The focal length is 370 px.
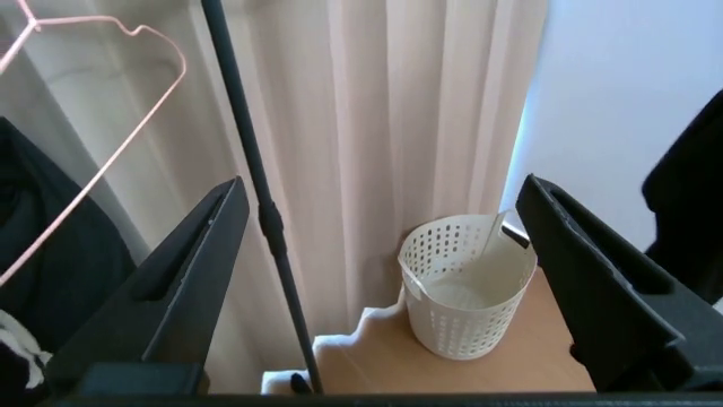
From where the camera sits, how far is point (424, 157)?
1059 millimetres

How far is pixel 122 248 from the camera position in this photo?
605mm

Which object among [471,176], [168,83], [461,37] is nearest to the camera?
[168,83]

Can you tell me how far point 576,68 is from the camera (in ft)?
3.54

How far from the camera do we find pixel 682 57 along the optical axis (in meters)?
0.88

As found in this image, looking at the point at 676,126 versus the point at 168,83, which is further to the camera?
the point at 676,126

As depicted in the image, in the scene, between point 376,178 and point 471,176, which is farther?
point 471,176

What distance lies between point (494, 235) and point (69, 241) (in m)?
1.14

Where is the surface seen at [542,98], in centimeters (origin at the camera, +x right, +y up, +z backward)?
(59.9, 33.9, -120.4)

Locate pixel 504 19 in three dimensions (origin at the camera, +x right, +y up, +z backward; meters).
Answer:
(0.381, 0.481, -0.968)

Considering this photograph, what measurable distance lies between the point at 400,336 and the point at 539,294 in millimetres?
556

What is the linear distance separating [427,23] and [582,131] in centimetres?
65.1

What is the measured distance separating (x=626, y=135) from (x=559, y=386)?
2.524 ft

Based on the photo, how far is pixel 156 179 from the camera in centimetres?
66.9

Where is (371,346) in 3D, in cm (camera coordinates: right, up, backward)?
(3.8, -49.5, -126.0)

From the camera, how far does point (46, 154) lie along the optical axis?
1.662 ft

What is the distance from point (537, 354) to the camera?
1.19m

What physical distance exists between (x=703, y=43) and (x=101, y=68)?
1.20 metres

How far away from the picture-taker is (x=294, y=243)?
0.99 meters

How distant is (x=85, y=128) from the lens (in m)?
0.53

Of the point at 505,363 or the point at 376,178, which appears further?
the point at 505,363

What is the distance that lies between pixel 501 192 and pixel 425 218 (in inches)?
15.93

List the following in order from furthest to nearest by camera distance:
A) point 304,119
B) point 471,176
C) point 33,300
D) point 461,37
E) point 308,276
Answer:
point 471,176 → point 308,276 → point 461,37 → point 304,119 → point 33,300
